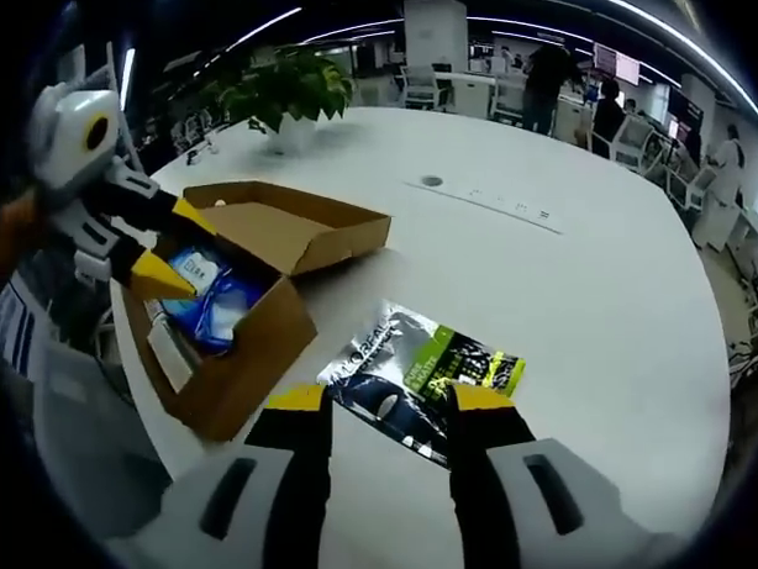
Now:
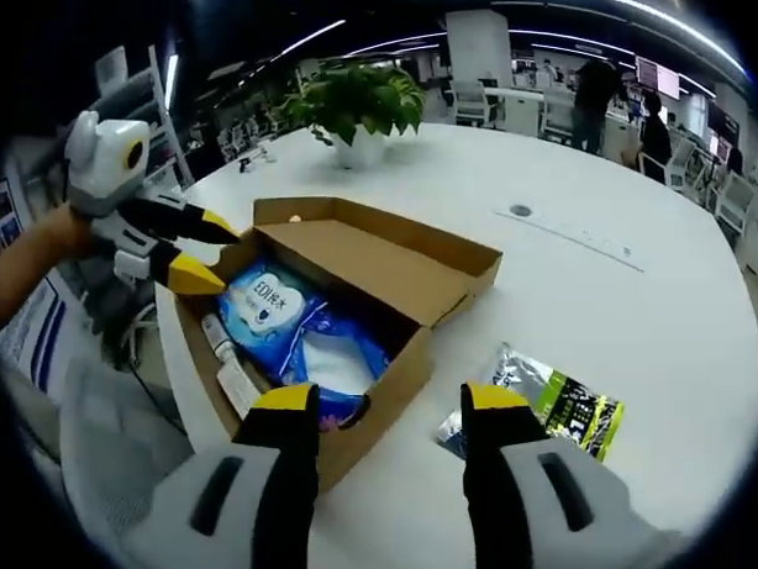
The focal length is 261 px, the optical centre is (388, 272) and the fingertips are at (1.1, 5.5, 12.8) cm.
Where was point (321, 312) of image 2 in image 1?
[226, 276]
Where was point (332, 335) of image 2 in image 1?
[231, 294]
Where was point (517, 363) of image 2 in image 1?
[401, 317]
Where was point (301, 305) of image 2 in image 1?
[215, 274]
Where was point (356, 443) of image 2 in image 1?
[239, 382]
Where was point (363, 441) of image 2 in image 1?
[247, 381]
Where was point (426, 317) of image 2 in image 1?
[290, 269]
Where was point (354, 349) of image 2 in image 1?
[243, 304]
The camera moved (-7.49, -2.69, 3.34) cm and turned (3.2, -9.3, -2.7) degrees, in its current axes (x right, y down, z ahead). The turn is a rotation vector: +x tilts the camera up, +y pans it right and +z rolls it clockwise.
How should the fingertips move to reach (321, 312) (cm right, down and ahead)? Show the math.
Match in image 1: (226, 276)
Lens distortion: too large to triangulate
Estimated depth ≈ 25.1 cm
Right of the camera ≈ -6.6 cm
Down from the camera ≈ 4.0 cm
Offset = (right, down, depth) - fingertips = (-6.6, 4.0, 25.1) - (1.1, 5.5, 12.8) = (-7.7, -1.5, 12.3) cm
Would closing now pinch that exact spot? no
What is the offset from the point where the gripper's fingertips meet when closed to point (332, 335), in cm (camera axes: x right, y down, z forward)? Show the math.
Match in image 1: (231, 294)
Lens distortion: too large to triangulate
Estimated depth ≈ 23.1 cm
Right of the camera ≈ -5.1 cm
Down from the camera ≈ 5.8 cm
Offset = (right, down, depth) - fingertips = (-5.1, 5.8, 23.1) - (1.1, 5.5, 12.8) = (-6.2, 0.3, 10.3) cm
Would closing now pinch that exact spot? no
